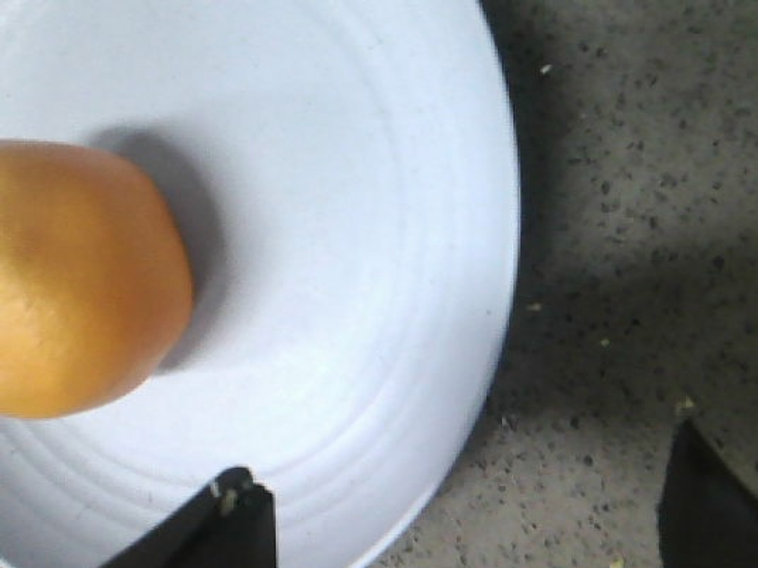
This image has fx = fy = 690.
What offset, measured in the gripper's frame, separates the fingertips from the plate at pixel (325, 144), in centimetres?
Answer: Left 3.8 centimetres, up 4.9 centimetres and forward 10.5 centimetres
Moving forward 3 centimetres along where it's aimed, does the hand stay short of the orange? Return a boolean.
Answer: True
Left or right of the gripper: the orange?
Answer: Left
